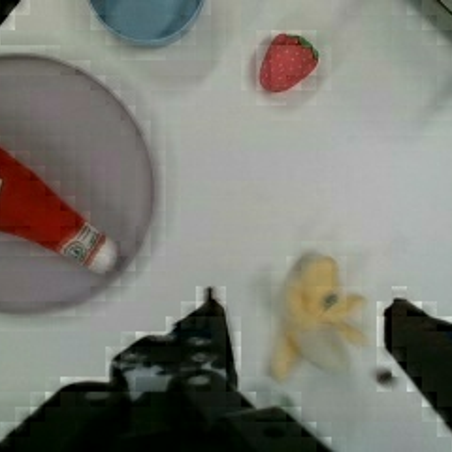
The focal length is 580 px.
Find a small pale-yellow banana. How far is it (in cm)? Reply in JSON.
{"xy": [317, 311], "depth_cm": 57.4}
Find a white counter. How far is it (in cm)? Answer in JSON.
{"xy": [373, 198], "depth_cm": 57.9}
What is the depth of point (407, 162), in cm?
58.0
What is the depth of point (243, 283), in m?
0.574
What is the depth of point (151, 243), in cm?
57.6
